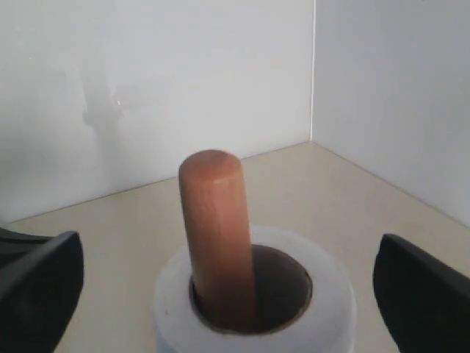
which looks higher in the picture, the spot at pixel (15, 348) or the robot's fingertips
The robot's fingertips
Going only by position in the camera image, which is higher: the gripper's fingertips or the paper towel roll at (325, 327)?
The gripper's fingertips
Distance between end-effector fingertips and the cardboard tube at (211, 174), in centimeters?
3.1 cm
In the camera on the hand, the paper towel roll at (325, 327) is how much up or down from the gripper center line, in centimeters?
Down: 1.0 cm
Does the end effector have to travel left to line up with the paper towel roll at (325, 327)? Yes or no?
No
